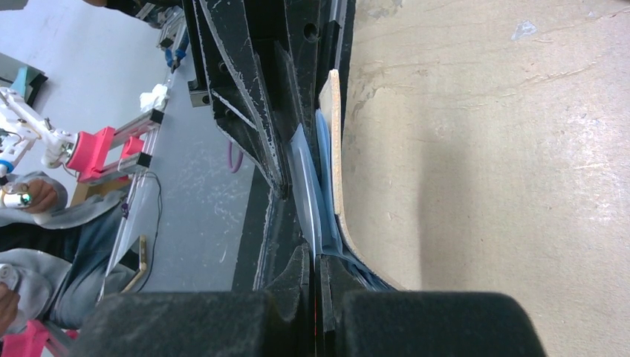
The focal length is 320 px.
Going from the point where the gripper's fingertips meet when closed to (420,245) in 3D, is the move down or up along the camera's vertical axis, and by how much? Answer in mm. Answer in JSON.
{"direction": "down", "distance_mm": 25}

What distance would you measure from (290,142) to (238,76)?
4.0 centimetres

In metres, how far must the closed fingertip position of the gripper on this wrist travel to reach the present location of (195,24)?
0.14

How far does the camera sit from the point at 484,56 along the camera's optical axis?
10.86 inches

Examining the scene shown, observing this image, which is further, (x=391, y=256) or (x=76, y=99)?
(x=76, y=99)

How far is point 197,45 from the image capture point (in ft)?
0.62

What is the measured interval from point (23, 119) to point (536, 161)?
1.08 metres

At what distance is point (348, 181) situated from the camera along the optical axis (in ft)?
1.10

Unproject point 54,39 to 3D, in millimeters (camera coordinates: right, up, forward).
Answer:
(-1803, 973, 2158)

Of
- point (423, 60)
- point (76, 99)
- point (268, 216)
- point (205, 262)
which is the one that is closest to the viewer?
point (423, 60)

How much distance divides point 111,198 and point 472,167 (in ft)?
3.47

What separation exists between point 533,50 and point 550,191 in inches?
4.53

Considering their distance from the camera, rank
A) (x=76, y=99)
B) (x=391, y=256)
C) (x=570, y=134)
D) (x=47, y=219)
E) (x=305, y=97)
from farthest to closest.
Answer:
1. (x=76, y=99)
2. (x=47, y=219)
3. (x=391, y=256)
4. (x=570, y=134)
5. (x=305, y=97)

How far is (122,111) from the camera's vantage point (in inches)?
80.82

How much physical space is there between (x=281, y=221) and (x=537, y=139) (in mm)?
264

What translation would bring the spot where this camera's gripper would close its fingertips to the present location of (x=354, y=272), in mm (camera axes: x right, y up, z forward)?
(15, -9, -21)

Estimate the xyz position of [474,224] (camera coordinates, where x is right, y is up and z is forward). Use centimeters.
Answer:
(11.6, -3.1, 24.2)

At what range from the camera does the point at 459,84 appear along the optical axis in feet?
0.93

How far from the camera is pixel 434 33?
317mm

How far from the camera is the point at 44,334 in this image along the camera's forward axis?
0.77 m

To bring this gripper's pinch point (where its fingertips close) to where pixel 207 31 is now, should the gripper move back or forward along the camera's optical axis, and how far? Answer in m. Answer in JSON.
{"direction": "forward", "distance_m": 0.024}

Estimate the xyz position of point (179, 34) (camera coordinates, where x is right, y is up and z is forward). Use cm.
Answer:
(-36.2, 37.9, 81.9)

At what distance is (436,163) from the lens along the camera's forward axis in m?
0.28

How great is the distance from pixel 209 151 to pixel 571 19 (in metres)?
0.49

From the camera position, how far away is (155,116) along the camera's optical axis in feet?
2.44

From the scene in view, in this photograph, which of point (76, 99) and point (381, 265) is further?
point (76, 99)

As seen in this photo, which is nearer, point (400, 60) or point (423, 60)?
point (423, 60)
